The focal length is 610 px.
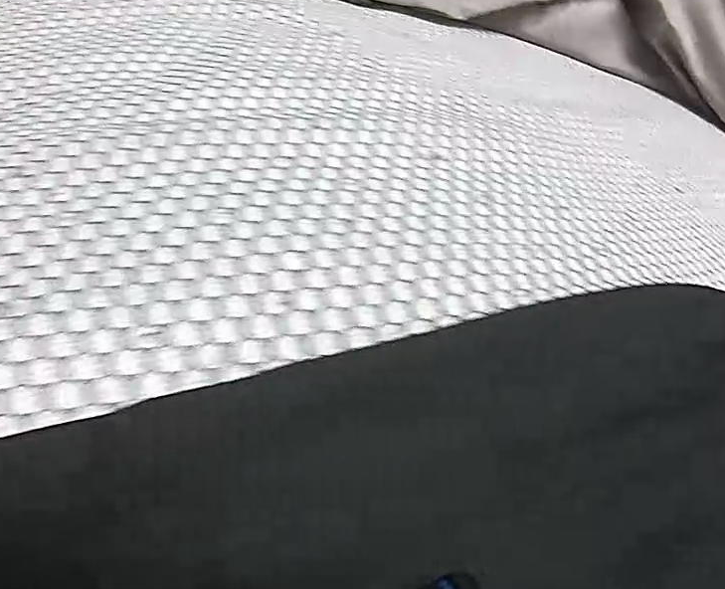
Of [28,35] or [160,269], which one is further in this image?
[28,35]

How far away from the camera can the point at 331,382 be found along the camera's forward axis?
0.160m

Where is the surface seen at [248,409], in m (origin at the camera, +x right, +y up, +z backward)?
(-0.028, -0.028, -0.146)

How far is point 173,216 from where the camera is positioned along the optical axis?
0.194m

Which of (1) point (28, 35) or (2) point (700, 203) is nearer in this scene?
(1) point (28, 35)

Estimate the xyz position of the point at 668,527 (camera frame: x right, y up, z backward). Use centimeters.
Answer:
(9.3, -6.0, -15.5)

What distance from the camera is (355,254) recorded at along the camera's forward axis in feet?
0.673

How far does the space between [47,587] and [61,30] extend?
0.947 ft

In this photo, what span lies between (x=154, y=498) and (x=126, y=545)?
1.3 centimetres

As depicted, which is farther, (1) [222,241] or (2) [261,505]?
(1) [222,241]

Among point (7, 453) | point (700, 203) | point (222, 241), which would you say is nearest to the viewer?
point (7, 453)

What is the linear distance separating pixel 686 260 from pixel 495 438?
0.205m

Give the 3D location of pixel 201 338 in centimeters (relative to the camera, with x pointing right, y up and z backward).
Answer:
(-4.2, -1.1, -16.0)

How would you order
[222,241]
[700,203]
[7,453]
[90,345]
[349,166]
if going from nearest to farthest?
[7,453]
[90,345]
[222,241]
[349,166]
[700,203]

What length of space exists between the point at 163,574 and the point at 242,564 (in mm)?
16

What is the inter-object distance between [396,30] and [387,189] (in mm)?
214

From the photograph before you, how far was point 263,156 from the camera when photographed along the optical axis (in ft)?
0.768

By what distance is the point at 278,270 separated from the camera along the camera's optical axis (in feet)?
0.621

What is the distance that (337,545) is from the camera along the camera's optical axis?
4.87 inches

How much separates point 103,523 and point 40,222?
0.107m

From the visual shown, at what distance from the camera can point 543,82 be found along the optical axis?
421 millimetres

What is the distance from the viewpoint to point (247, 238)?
0.196 m

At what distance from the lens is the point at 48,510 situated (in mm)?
109
